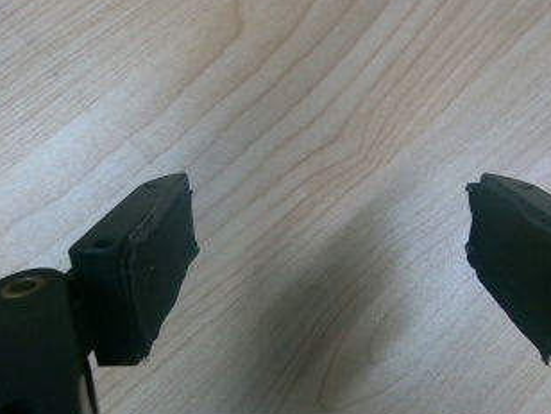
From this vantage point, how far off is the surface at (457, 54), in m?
Around 0.143 m.
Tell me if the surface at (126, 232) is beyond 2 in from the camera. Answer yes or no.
Yes
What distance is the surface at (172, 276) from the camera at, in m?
Its depth is about 0.092 m.
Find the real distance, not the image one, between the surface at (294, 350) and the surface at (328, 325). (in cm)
roughly 1.4 cm
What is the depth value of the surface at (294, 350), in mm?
Roughly 127 mm.
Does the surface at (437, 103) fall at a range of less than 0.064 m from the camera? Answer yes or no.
No
